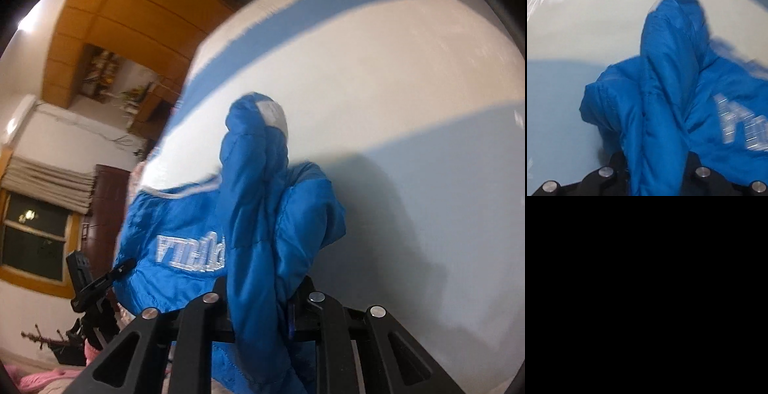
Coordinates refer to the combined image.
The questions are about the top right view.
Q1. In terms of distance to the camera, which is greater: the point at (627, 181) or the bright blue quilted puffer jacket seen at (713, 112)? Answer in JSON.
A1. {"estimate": "bright blue quilted puffer jacket seen at (713, 112)"}

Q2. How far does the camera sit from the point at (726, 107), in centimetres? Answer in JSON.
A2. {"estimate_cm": 19.4}

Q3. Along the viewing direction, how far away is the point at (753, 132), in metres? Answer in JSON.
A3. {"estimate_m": 0.196}

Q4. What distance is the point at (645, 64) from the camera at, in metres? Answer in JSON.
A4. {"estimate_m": 0.119}

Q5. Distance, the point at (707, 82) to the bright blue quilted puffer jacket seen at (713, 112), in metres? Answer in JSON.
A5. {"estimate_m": 0.033}

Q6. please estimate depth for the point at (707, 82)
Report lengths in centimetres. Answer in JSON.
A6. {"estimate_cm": 19.4}

